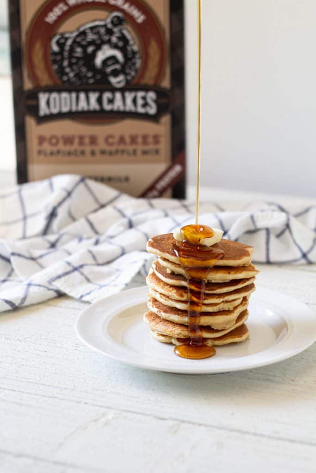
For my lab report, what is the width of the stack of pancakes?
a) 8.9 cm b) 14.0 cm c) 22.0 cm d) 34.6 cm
a
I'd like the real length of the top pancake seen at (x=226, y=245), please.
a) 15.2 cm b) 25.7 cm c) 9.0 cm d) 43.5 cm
c
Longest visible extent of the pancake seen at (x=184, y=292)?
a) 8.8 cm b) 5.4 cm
a
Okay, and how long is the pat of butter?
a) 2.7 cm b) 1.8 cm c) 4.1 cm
c
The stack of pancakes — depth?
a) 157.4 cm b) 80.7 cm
b
